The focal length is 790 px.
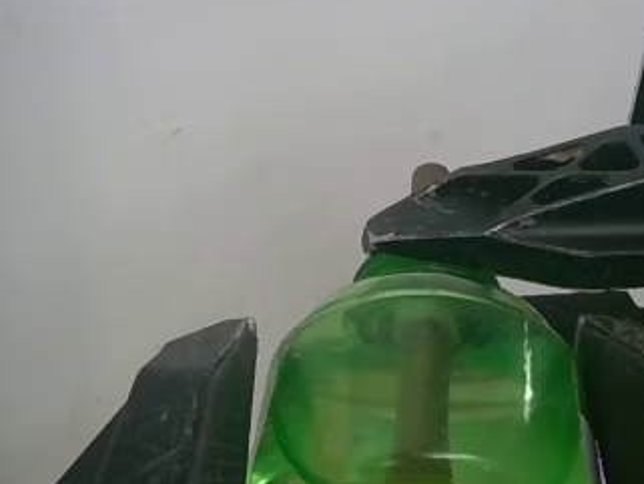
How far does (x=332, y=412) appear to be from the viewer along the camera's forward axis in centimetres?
9.2

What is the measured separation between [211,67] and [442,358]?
13.5 cm

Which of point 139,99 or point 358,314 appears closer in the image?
point 358,314

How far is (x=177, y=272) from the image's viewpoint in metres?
0.213

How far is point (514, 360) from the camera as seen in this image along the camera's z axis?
9.6 cm

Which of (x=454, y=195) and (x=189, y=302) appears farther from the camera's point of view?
(x=189, y=302)

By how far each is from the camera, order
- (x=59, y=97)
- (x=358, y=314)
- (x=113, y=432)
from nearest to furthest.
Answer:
(x=113, y=432)
(x=358, y=314)
(x=59, y=97)

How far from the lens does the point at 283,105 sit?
0.230 m

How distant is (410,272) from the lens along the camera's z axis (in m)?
0.105

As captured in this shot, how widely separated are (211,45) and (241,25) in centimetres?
1.1

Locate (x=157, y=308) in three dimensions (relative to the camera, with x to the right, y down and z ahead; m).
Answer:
(-0.043, 0.018, 0.210)

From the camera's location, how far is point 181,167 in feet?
0.683

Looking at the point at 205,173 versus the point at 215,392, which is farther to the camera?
the point at 205,173

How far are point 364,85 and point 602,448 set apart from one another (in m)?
0.180

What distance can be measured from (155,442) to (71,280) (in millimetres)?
129

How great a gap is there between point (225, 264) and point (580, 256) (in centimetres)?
13.8

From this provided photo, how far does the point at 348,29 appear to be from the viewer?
242 mm

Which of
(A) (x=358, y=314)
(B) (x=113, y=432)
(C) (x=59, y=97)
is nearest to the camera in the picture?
(B) (x=113, y=432)

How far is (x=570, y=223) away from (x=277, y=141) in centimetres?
13.8

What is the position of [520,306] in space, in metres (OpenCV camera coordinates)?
(0.025, 0.008, 0.100)

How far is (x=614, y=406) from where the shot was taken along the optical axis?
0.279 feet

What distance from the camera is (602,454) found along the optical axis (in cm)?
8.9

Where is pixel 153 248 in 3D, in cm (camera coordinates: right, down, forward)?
(-4.4, 0.2, 20.6)
